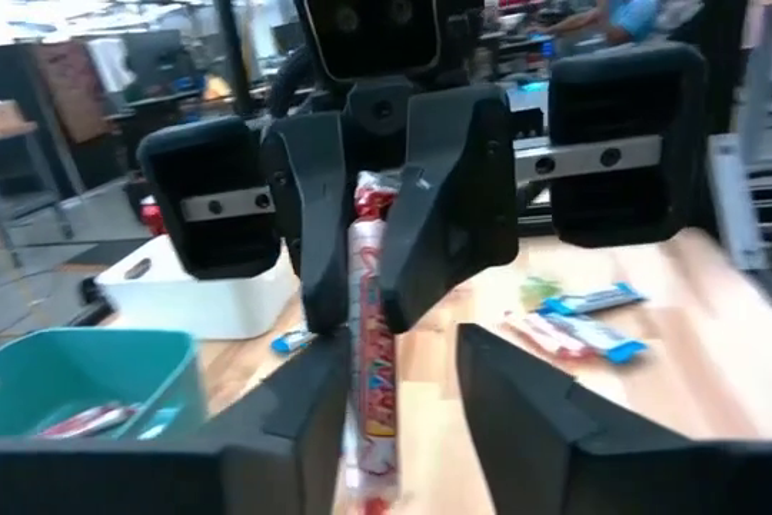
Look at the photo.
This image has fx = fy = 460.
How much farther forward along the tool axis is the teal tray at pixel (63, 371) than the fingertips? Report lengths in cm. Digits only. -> 26.4
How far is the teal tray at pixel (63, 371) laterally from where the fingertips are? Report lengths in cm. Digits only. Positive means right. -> -28.4
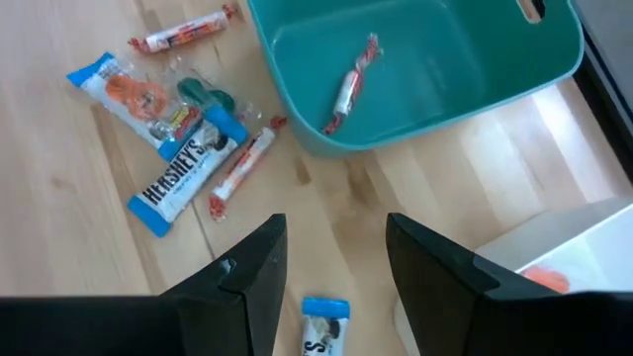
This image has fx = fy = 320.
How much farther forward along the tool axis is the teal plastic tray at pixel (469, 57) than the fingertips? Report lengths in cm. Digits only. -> 20.3
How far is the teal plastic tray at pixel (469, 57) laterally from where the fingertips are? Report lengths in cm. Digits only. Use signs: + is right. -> 12.3
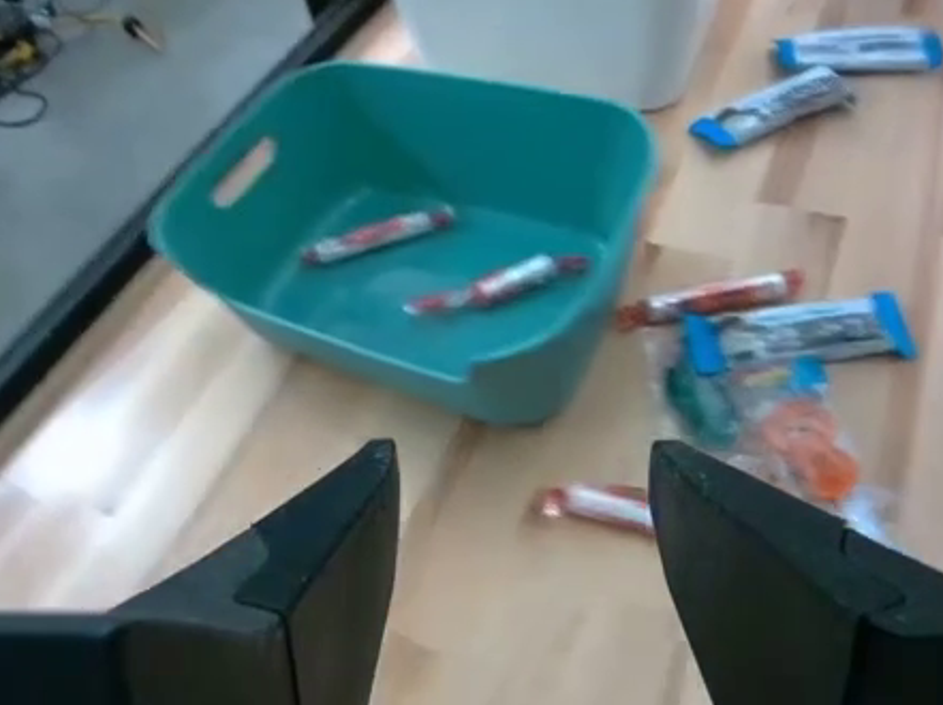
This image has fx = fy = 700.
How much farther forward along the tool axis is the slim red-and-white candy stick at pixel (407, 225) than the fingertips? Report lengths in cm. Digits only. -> 27.6
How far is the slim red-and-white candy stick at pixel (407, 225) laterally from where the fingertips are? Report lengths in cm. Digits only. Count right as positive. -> -4.1
